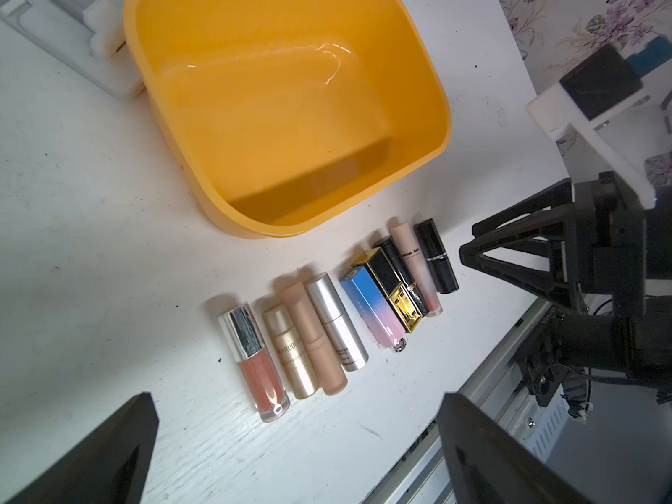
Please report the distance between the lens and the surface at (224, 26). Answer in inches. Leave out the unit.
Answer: 7.6
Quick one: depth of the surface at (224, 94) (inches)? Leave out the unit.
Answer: 8.6
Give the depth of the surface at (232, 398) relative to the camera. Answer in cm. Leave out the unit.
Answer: 19.0
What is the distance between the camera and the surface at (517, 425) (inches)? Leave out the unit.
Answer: 13.8
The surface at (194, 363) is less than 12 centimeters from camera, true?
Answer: no
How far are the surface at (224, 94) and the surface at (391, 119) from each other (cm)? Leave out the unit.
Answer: 17.1
